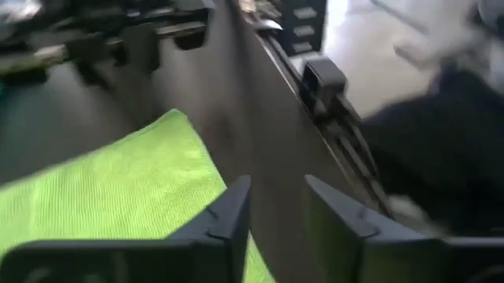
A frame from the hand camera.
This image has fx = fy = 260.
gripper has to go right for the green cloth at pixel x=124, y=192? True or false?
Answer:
false
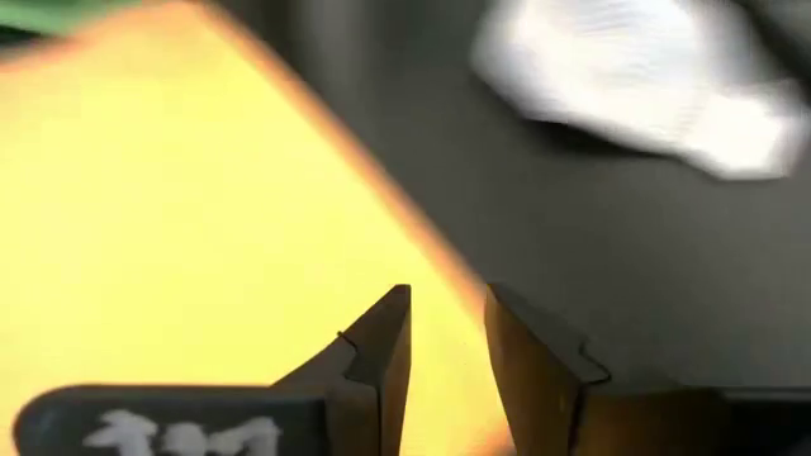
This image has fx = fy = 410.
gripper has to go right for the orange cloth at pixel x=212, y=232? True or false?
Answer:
false
